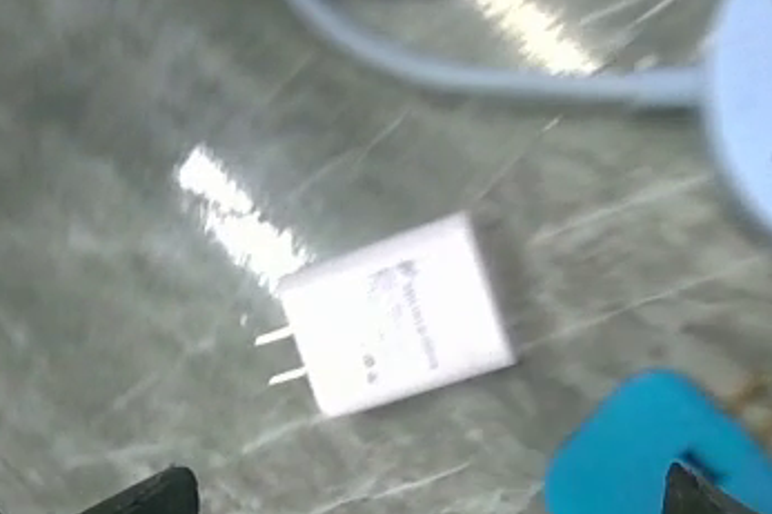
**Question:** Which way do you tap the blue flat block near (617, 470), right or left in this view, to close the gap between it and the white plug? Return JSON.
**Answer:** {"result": "left"}

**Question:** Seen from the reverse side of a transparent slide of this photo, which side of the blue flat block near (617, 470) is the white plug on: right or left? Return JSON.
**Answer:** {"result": "right"}

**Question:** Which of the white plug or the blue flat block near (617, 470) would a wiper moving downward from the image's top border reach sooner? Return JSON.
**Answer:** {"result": "the white plug"}

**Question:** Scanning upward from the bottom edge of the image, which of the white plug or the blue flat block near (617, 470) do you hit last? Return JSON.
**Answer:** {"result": "the white plug"}

